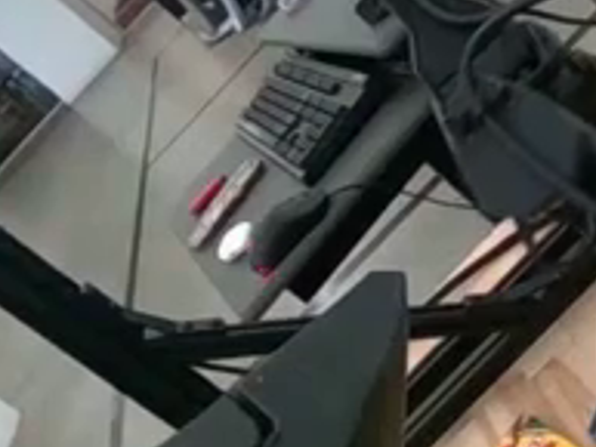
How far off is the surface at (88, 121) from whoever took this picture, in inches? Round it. 207 in.
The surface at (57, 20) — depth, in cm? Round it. 510 cm.
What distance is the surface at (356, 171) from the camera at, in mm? 1157 mm.
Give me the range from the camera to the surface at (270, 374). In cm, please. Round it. 8 cm.
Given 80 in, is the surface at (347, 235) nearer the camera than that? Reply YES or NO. YES.
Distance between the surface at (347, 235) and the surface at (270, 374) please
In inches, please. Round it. 42 in.
